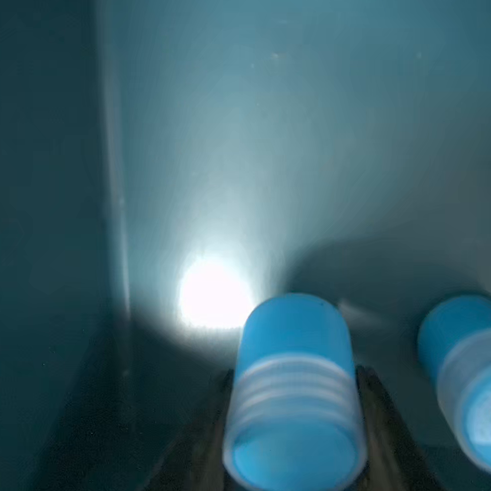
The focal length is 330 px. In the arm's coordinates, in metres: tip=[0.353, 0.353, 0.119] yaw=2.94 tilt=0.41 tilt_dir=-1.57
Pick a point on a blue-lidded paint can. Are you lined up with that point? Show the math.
Blue-lidded paint can: at (294, 436)
Where the gripper would land: (297, 386)
Gap right in the image ≈ 0.001 m
Gap up in the image ≈ 0.004 m
Image right, in the arm's axes = (cos(yaw), sin(yaw)) = (cos(2.94), sin(2.94)) = (-0.980, 0.200)
Image up, in the arm's axes = (-sin(yaw), cos(yaw)) = (-0.200, -0.980)
Move = gap right × image right + gap up × image up = 0.001 × (-0.980, 0.200) + 0.004 × (-0.200, -0.980) = (-0.002, -0.004) m
Goal = tip + move = (0.353, 0.353) + (-0.002, -0.004) = (0.351, 0.349) m
Length of the move = √((-0.002)² + (-0.004)²) = 0.004 m
Lined up (within 0.02 m)? 0.004 < 0.02, so yes
